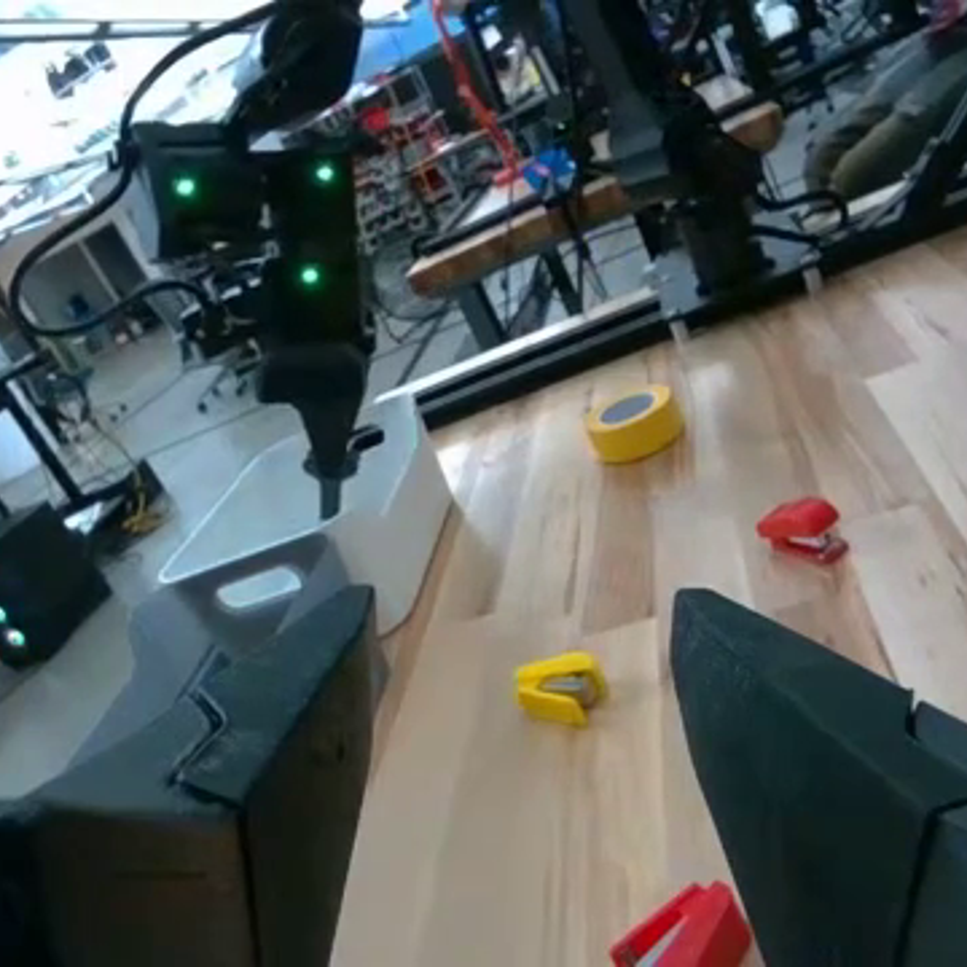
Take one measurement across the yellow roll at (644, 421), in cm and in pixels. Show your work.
Actual size ~ 6.1 cm
Opposite edges: (591, 443), (679, 408)
Size in the image = sqrt((679 - 591)**2 + (443 - 408)**2) = 95 px
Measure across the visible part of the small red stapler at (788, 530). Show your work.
Actual size ~ 3.3 cm
Opposite edges: (758, 530), (834, 530)
Size in the image = 834 - 758 = 76 px
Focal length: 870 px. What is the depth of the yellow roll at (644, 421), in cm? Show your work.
Depth = focal length * actual size / size in the image = 870 * 6.1 / 95 = 55.9 cm
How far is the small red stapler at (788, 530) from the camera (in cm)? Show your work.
Depth = focal length * actual size / size in the image = 870 * 3.3 / 76 = 37.8 cm
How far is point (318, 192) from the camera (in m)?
0.520
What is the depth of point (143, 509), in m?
4.337
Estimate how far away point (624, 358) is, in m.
0.749
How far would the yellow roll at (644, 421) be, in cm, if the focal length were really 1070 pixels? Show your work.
Depth = focal length * actual size / size in the image = 1070 * 6.1 / 95 = 68.7 cm
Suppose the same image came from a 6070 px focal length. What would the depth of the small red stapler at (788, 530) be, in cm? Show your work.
Depth = focal length * actual size / size in the image = 6070 * 3.3 / 76 = 263.6 cm
